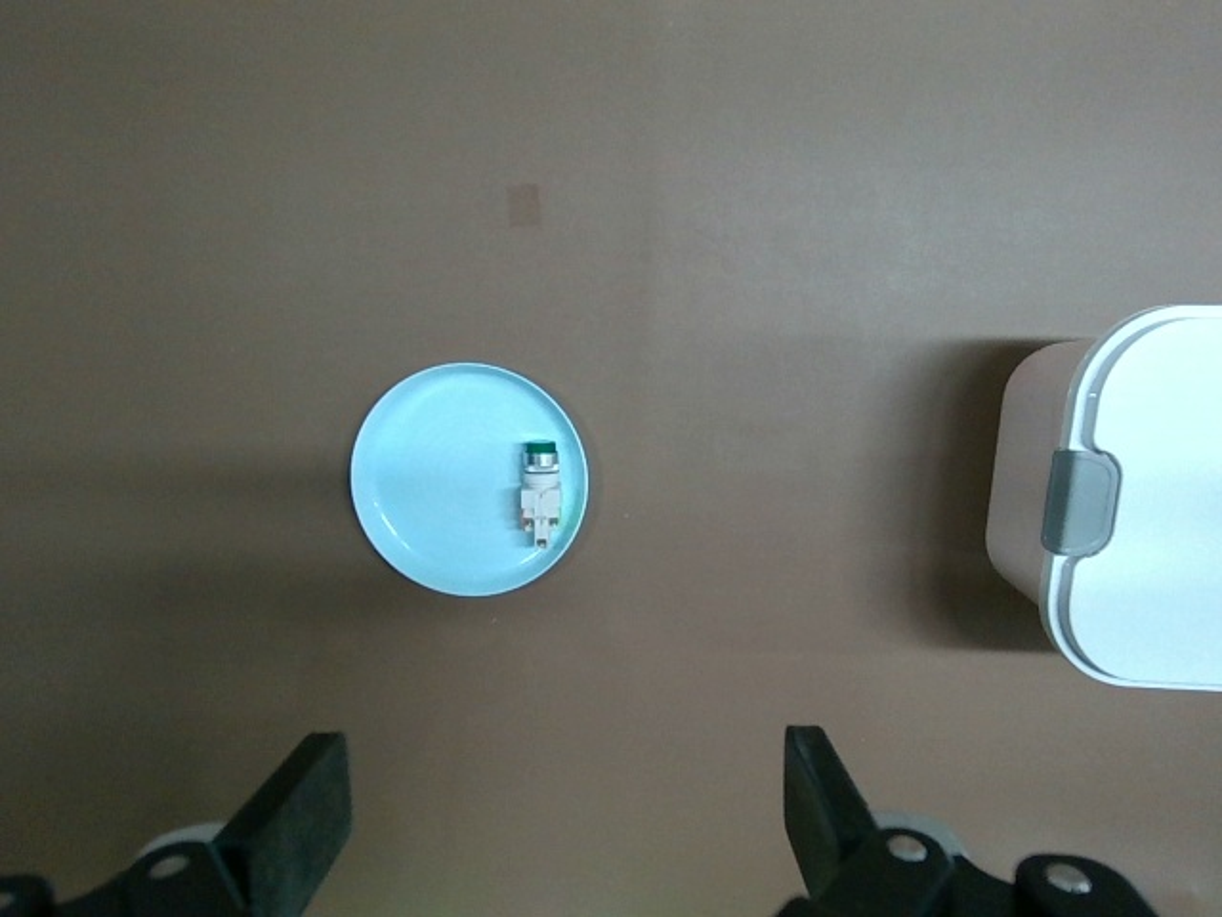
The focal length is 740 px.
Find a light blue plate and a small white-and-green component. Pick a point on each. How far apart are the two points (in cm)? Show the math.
Light blue plate: pixel (430, 480), depth ≈ 58.8 cm
Small white-and-green component: pixel (537, 501), depth ≈ 56.0 cm
Gap in the image plane ≈ 8.9 cm
Depth gap = 58.8 - 56.0 = 2.8 cm
Distance = sqrt(gap in the image plane^2 + depth gap^2) = sqrt(8.9^2 + 2.8^2) = 9.3 cm
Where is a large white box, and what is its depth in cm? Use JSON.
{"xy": [1137, 575], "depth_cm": 45.0}
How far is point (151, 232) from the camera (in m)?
0.560
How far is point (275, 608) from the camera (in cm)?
60.8
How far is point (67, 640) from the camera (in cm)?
61.0
